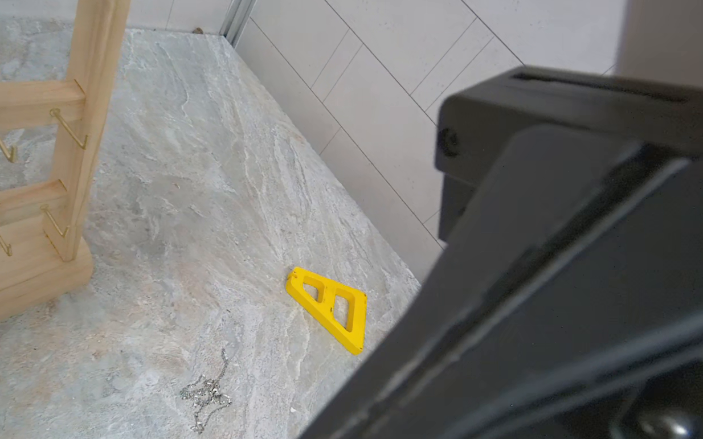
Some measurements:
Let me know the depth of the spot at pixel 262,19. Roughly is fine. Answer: 0.78 m.
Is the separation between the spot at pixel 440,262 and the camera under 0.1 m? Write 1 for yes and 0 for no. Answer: 1
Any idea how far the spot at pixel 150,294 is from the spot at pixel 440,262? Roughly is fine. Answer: 0.37 m.
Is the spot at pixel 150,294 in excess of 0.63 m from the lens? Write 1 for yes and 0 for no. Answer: 0
